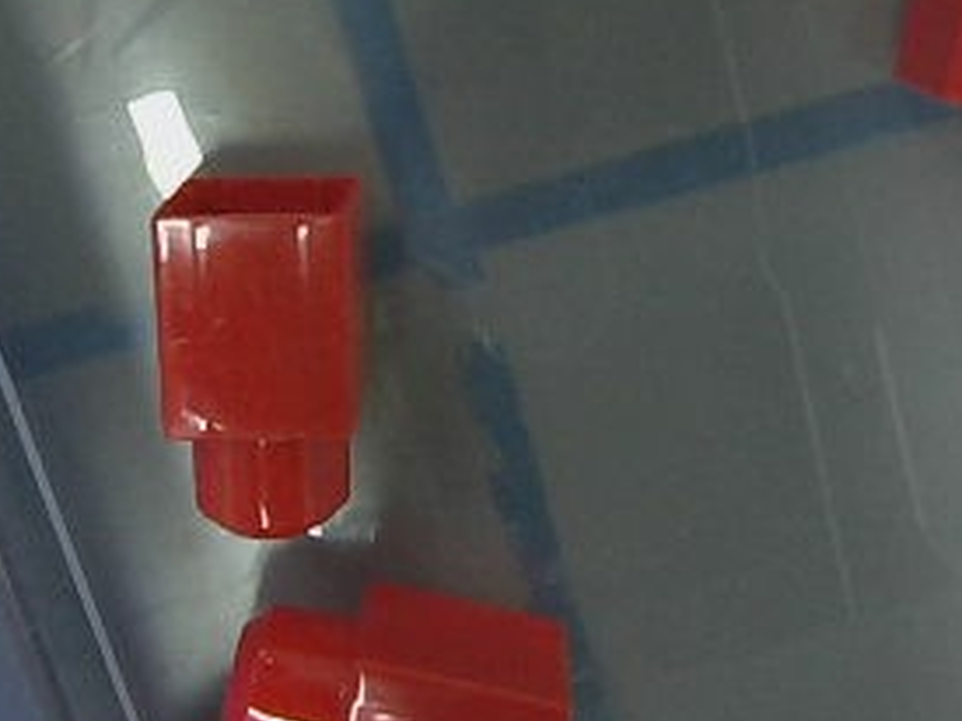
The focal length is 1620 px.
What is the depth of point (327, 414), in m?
0.254
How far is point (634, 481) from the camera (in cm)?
29.8
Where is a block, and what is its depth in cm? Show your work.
Position in the image: (260, 330)
Opposite edges: (159, 357), (365, 357)
Span in the image = 365 - 159 = 206 px
Actual span ~ 3.2 cm
Distance = focal length * actual span / span in the image = 1620 * 3.2 / 206 = 25.2 cm
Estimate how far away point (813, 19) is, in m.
0.281
